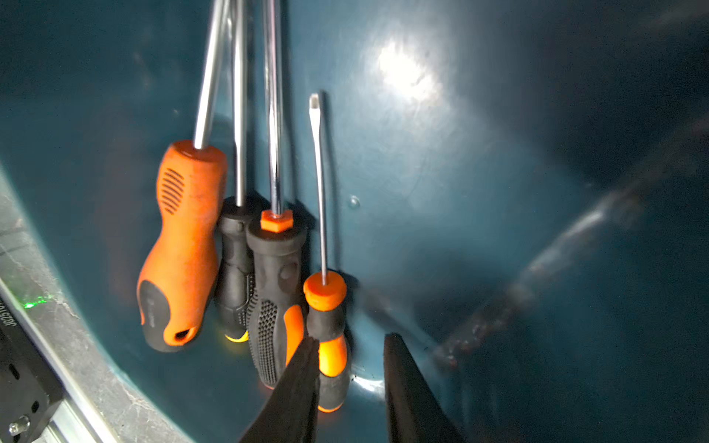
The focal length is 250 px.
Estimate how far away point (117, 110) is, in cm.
7.5
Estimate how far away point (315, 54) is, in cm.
7.5
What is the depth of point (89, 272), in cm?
9.3
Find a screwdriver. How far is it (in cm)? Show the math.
Location: (178, 272)
Opposite edges: (163, 351), (222, 36)
Size in pixels = sqrt((222 - 163)**2 + (351 - 36)**2) = 320 px
Physical size ~ 12.4 cm
Depth = focal length * physical size / size in pixels = 250 * 12.4 / 320 = 9.7 cm
